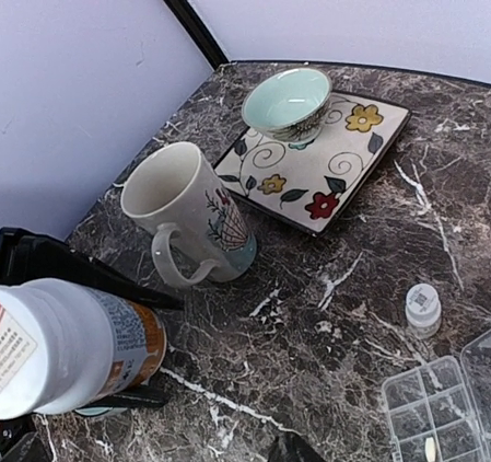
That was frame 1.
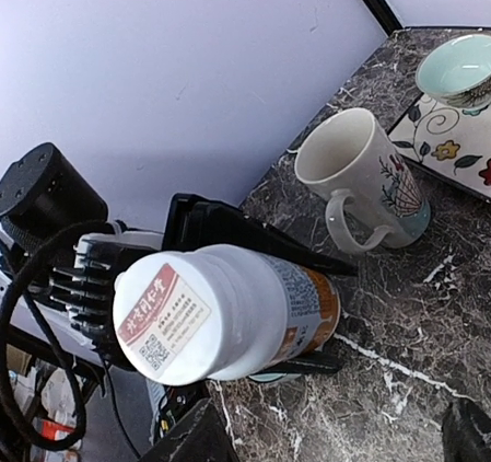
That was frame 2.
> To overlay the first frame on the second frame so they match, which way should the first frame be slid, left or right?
right
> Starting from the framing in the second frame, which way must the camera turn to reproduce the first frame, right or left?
right
